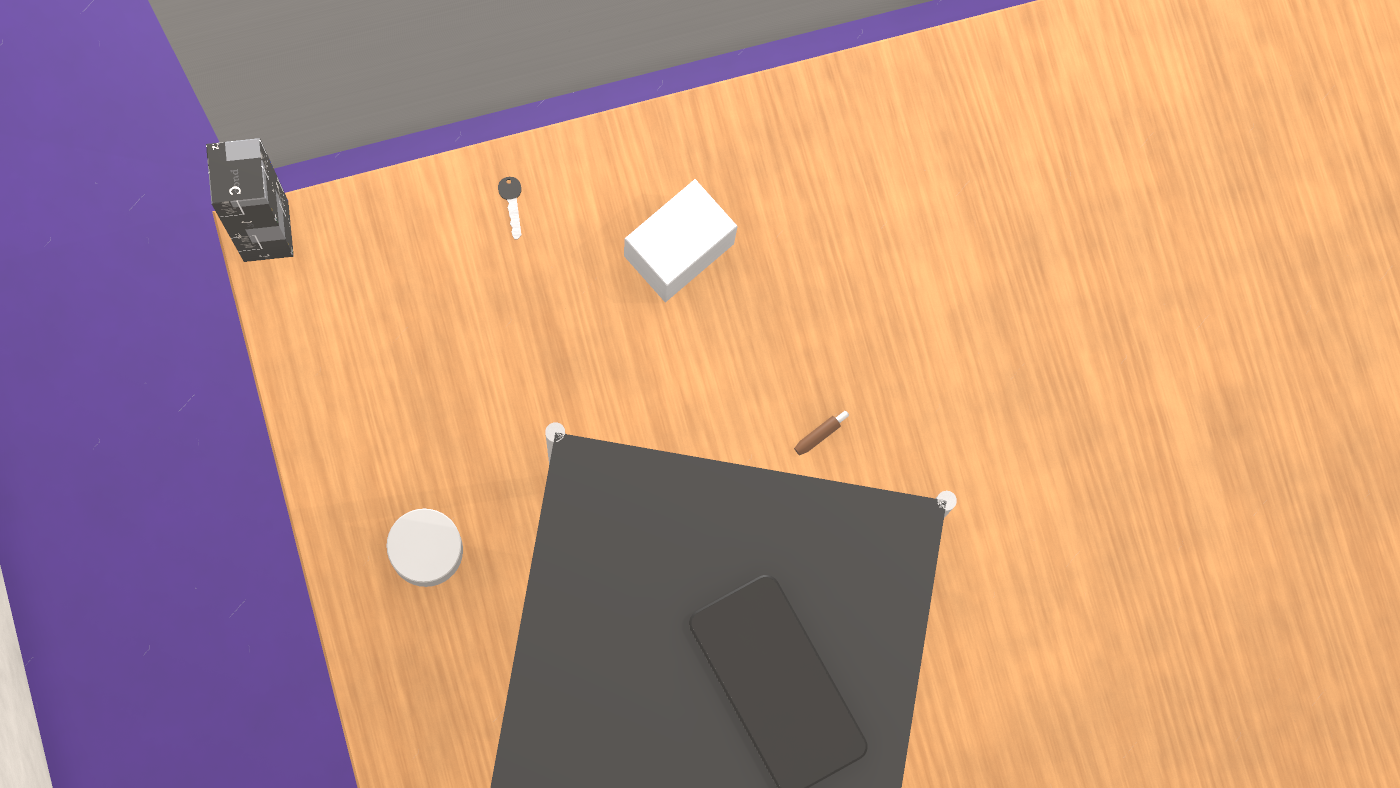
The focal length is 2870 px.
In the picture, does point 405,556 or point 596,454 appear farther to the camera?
point 405,556

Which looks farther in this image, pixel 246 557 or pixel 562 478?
pixel 246 557

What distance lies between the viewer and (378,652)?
2.25 metres

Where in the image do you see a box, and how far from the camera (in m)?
(249, 199), 2.111 m

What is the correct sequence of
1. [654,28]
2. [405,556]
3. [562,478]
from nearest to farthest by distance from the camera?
[562,478] → [405,556] → [654,28]

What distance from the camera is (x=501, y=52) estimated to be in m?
2.77

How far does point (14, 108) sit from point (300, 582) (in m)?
0.57

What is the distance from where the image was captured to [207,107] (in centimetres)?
268.4

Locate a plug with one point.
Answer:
(820,433)

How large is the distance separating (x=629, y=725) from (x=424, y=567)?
297 millimetres

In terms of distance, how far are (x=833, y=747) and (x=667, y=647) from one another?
0.14 m

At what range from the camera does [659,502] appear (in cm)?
203.1

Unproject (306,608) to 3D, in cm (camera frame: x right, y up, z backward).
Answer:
(-39.3, -21.4, -286.7)

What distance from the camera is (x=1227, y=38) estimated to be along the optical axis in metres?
2.36

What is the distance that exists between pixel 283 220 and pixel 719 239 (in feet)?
1.12

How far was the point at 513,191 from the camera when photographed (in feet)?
7.60

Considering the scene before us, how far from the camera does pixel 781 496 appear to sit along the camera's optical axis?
2035mm

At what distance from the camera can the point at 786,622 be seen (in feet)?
6.60

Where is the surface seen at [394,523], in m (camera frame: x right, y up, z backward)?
(-0.238, -0.101, -2.237)
